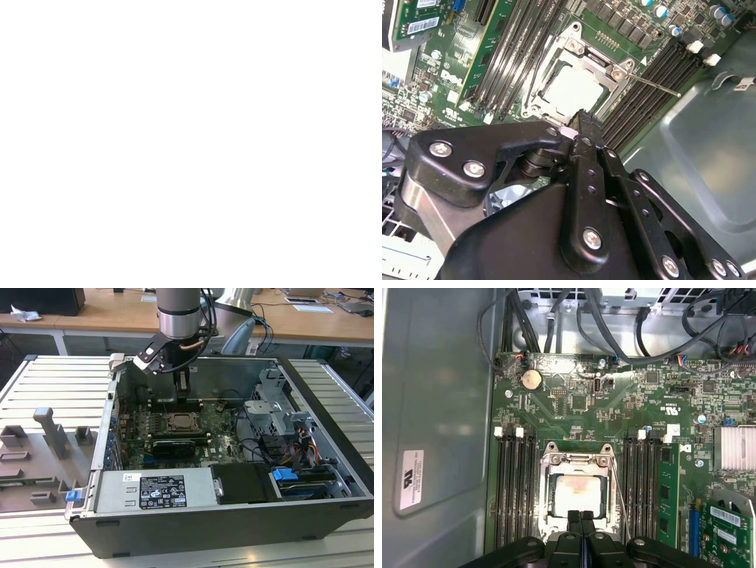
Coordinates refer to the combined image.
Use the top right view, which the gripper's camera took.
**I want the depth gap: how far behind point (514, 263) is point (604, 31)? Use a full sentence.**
The depth offset of point (604, 31) relative to point (514, 263) is 0.135 meters.

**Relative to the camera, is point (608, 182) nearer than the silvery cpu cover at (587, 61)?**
yes

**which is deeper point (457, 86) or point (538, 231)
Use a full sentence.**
Out of point (457, 86) and point (538, 231), the one further from the camera is point (457, 86).

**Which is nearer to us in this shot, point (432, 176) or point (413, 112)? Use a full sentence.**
In the depth comparison of point (432, 176) and point (413, 112), the closer one is point (432, 176).

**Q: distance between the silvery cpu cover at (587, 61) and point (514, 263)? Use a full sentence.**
Point (514, 263) lies at a distance from the silvery cpu cover at (587, 61) of about 0.175 meters.

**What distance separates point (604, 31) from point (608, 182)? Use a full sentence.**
The straight-line distance between point (604, 31) and point (608, 182) is 0.136 meters.

